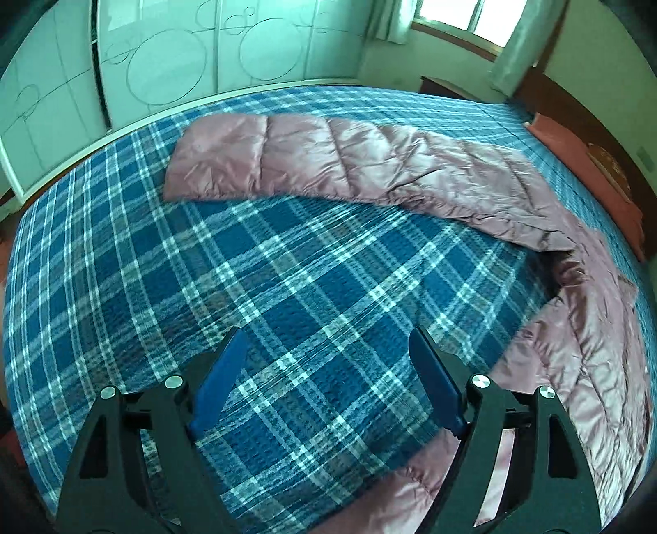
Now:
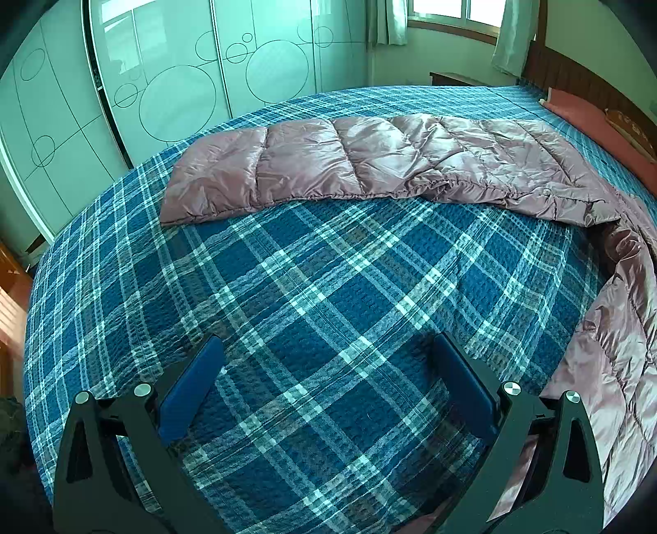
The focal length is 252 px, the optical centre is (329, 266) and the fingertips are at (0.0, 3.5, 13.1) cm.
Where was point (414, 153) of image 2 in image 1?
[397, 165]
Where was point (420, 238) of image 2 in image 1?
[393, 240]
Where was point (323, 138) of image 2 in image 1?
[320, 138]
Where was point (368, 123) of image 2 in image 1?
[360, 128]
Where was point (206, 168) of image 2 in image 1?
[212, 150]
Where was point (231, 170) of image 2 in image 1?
[238, 158]
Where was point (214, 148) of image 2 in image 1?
[217, 130]
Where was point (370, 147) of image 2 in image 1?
[360, 154]
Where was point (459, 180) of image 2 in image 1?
[433, 197]
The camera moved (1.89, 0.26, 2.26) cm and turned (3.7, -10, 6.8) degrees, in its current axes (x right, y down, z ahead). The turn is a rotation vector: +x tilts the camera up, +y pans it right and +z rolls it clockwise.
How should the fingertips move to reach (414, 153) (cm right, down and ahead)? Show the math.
Same point in image 1: (397, 165)
Lens distortion: too large to triangulate
Depth: about 16.8 cm
Right of the camera: about 6.4 cm
Down from the camera: about -8.4 cm
Offset = (right, down, depth) - fingertips = (6.4, -8.4, 16.8) - (0.0, 3.5, 13.1) = (6.4, -11.9, 3.7) cm
If I closed now, would that point be between the fingertips? no
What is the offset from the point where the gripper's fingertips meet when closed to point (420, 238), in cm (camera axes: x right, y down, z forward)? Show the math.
Same point in image 1: (393, 240)
Lens distortion: too large to triangulate
Depth: about 13.8 cm
Right of the camera: about 5.2 cm
Down from the camera: about -1.6 cm
Offset = (right, down, depth) - fingertips = (5.2, -1.6, 13.8) - (0.0, 3.5, 13.1) = (5.2, -5.1, 0.7) cm
If I closed now, would that point be between the fingertips? no
